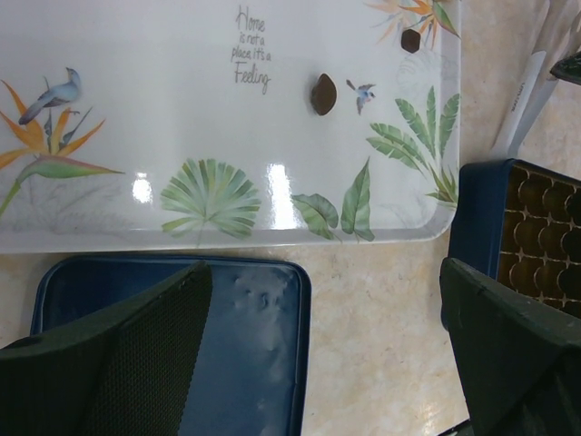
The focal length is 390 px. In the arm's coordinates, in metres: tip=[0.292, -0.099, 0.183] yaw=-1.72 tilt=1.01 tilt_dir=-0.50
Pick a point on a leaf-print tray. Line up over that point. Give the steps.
Leaf-print tray: at (133, 133)
Spot straight below the gripper: (219, 253)
Error right in the picture ~ -0.061 m
Error up in the picture ~ 0.081 m
Picture right, in the arm's axes = (cos(yaw), sin(yaw)) = (cos(-1.72), sin(-1.72)) = (-0.149, -0.989)
Picture up, in the arm's axes = (-sin(yaw), cos(yaw)) = (0.989, -0.149)
Move = error right * picture right + error up * picture up = -0.061 * (-0.149, -0.989) + 0.081 * (0.989, -0.149) = (0.089, 0.048) m
Goal = tip + move = (0.292, -0.099) + (0.089, 0.048) = (0.381, -0.051) m
Length of the move = sqrt(0.089**2 + 0.048**2) = 0.101 m
Lined up to begin with (within 0.02 m)? 0.101 >= 0.02, so no
